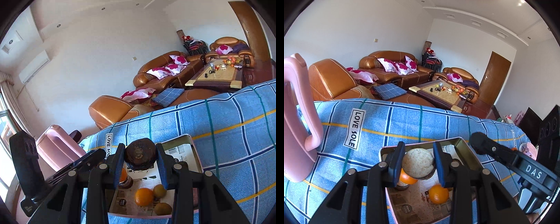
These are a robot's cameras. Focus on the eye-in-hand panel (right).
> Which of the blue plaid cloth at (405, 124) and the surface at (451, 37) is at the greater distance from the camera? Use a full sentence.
Between the surface at (451, 37) and the blue plaid cloth at (405, 124), the one that lies farther from the camera is the surface at (451, 37).
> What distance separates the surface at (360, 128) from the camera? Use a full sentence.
The distance from the camera to the surface at (360, 128) is 211 mm.
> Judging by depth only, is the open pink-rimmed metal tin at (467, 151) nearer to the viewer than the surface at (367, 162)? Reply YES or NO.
NO
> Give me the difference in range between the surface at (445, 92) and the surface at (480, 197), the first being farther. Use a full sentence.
The range offset of the surface at (445, 92) beyond the surface at (480, 197) is 1630 mm.
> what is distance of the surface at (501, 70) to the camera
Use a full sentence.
Measured from the camera, the surface at (501, 70) is 2779 mm away.
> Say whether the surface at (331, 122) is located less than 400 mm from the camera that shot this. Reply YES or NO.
YES
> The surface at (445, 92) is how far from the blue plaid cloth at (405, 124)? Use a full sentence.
Measured in 3D, the distance from the blue plaid cloth at (405, 124) to the surface at (445, 92) is 1569 mm.
